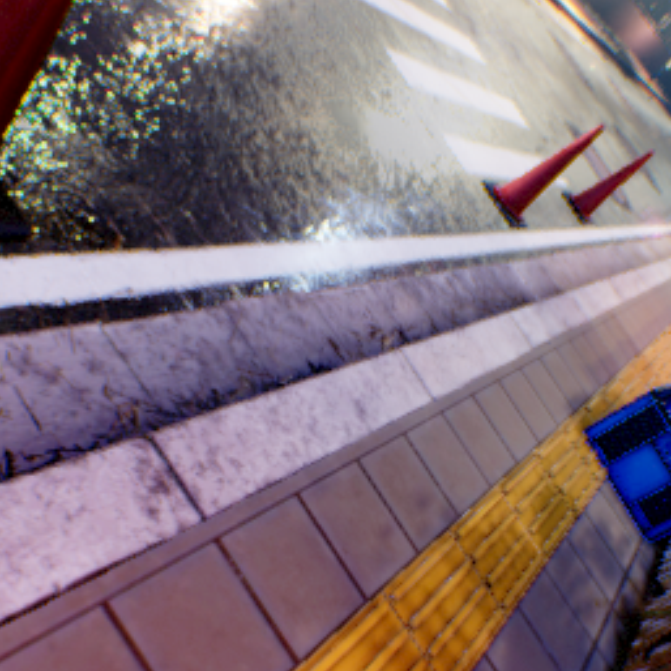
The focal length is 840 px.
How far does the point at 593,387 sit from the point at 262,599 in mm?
3317

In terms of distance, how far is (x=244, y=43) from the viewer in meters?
4.27

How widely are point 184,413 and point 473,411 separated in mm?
1339

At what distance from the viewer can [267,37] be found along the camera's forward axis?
4562 millimetres

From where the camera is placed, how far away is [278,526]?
196cm

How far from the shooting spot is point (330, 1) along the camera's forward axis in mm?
5872

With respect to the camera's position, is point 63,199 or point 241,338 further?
point 241,338

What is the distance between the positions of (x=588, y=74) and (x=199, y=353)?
1712 cm

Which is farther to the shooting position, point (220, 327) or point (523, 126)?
point (523, 126)

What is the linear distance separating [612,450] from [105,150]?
109 inches

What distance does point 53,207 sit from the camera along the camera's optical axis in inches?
96.3

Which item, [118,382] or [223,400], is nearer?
[118,382]

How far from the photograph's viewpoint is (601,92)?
17929 millimetres

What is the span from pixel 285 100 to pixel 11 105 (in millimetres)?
2398

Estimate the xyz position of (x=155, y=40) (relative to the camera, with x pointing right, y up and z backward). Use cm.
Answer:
(-69, 111, -356)

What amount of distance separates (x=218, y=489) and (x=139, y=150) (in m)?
1.49

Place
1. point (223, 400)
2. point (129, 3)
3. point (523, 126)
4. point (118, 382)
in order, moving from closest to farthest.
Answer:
point (118, 382) < point (223, 400) < point (129, 3) < point (523, 126)

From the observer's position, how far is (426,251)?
4.52 metres

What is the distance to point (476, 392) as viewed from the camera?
11.0 feet

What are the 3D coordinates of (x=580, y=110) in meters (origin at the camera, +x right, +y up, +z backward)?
(3.78, 3.29, -13.36)

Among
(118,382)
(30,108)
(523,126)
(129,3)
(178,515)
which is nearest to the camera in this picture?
(178,515)

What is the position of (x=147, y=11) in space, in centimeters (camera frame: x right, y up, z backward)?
(-74, 125, -367)

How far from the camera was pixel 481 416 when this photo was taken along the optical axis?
3.25m
